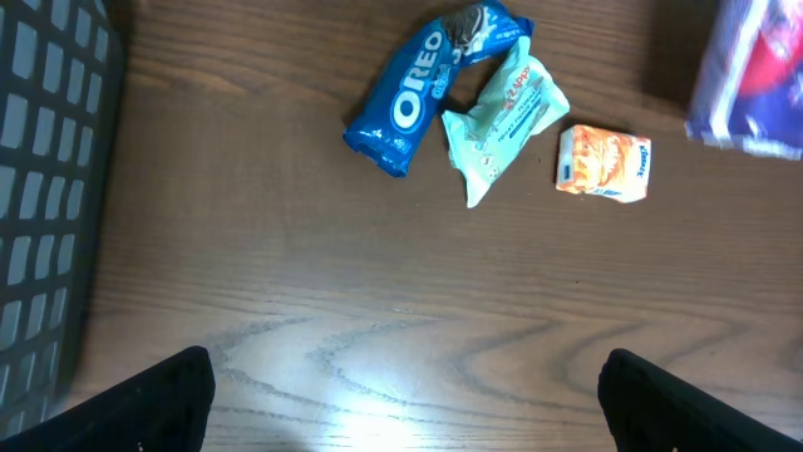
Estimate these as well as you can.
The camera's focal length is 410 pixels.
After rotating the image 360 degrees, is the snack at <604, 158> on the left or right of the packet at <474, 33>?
right
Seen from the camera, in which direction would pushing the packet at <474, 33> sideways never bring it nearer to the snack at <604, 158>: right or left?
left
